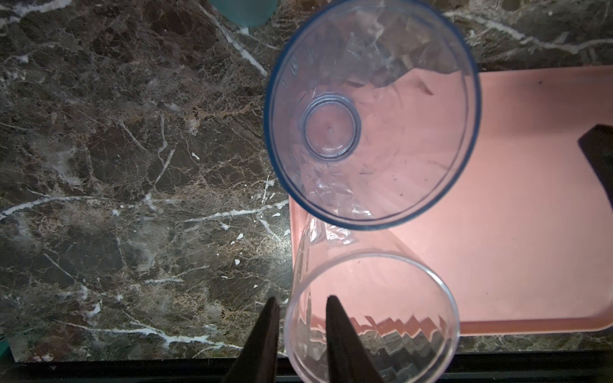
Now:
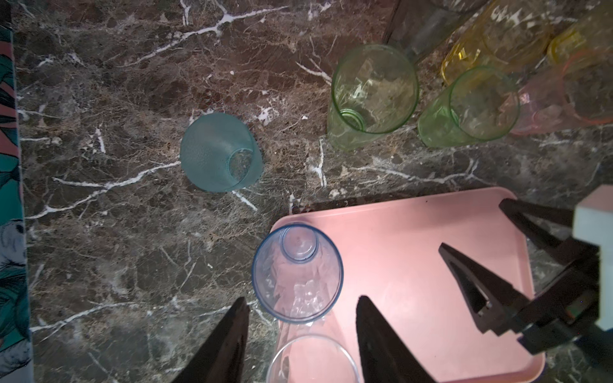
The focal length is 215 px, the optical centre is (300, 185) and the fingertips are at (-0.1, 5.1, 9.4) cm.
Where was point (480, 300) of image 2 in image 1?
out of view
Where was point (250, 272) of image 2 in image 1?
[255, 170]
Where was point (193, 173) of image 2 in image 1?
out of view
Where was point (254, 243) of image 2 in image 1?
[262, 127]
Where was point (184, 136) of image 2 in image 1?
out of view
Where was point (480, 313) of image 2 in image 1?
out of view
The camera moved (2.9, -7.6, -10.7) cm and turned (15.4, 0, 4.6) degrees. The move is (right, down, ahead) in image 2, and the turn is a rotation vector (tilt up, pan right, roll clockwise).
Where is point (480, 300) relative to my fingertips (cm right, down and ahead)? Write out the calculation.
Match in image 1: out of view, so can't triangulate
Depth by eye ~ 21.6 cm
Right of the camera ~ 18.2 cm
Down from the camera ~ 10.8 cm
From the fingertips = (right, down, depth) - fingertips = (18.2, 10.8, 21.6) - (-0.1, 5.1, 9.4) = (18.3, 5.7, 12.2) cm
Would the fingertips close on that exact spot? no
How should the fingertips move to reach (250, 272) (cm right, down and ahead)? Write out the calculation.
Match in image 1: (255, 170)
Lens distortion: small, but non-square pixels can throw off triangulation
Depth by eye ~ 33.5 cm
Right of the camera ~ -7.7 cm
Down from the camera ~ 12.7 cm
From the fingertips = (right, down, depth) - fingertips = (-7.7, 12.7, 33.5) - (-0.1, 5.1, 9.4) = (-7.6, 7.6, 24.1) cm
Would the fingertips close on that exact spot? no
